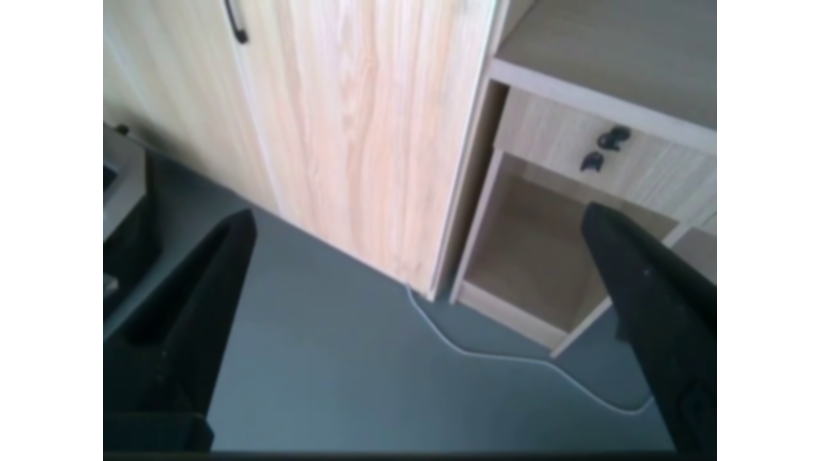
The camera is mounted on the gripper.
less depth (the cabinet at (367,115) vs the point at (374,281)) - the cabinet at (367,115)
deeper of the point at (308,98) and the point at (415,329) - the point at (415,329)
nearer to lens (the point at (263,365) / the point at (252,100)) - the point at (252,100)
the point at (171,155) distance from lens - 106.3 cm
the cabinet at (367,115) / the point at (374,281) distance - 50.4 cm
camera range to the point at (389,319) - 99.7 cm
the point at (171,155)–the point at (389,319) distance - 70.5 cm
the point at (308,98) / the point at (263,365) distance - 58.2 cm
